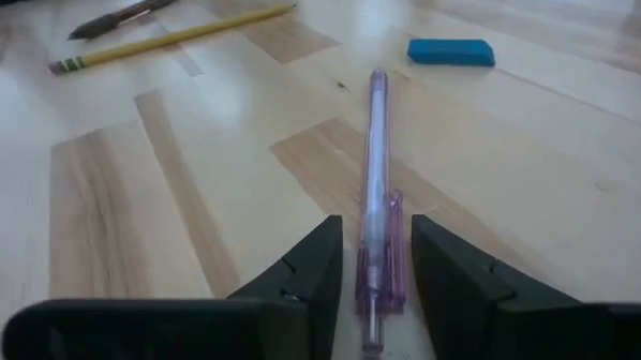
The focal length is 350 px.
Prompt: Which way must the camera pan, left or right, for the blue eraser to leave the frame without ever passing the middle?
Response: left

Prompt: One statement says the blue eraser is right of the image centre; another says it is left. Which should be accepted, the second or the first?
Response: the first

